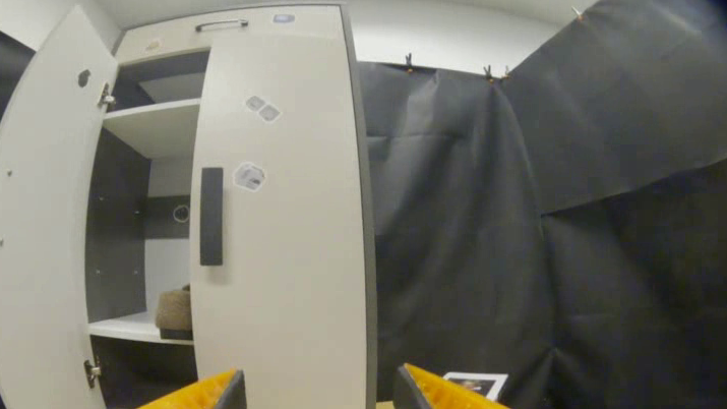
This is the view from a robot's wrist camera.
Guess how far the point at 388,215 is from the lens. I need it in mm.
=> Around 1074mm
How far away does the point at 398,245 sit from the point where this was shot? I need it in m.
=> Around 1.063m
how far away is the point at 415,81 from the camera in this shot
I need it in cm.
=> Around 125.9cm
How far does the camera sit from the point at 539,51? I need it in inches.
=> Around 40.2in
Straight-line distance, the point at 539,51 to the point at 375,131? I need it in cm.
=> Around 80.1cm
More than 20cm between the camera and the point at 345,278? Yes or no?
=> Yes
